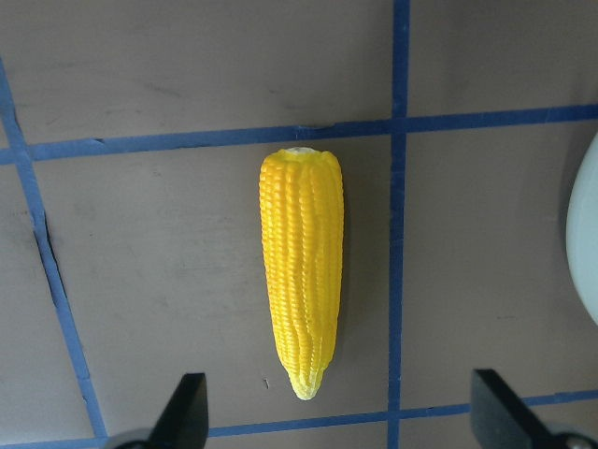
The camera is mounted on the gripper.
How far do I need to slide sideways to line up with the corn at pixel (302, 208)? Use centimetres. Just about 1.2 cm to the left.
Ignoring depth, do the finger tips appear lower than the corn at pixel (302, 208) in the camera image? Yes.
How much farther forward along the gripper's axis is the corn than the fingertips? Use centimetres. About 9.2 cm along the axis.
